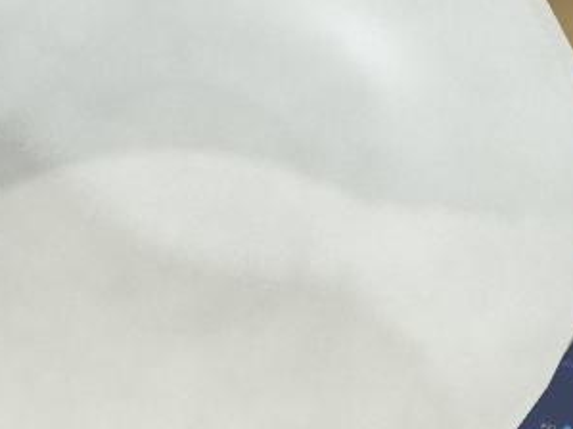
The image puts point (94, 140) at a depth of 208 millimeters.
The z-distance from the camera to point (520, 232) is 205 millimeters.
From the viewpoint of this photo, point (395, 299) is 227 millimeters away.
The distance from the camera to the bowl located at (188, 196) comes out to 217 millimeters.
